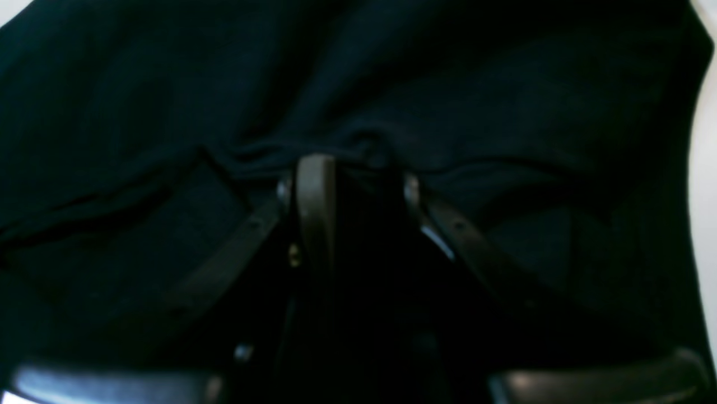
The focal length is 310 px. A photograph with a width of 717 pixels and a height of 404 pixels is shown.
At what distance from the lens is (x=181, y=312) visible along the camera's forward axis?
0.184 feet

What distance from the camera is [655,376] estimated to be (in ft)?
0.13

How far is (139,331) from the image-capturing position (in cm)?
5.1

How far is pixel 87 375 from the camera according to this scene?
0.133 feet

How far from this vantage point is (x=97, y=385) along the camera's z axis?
1.59 inches
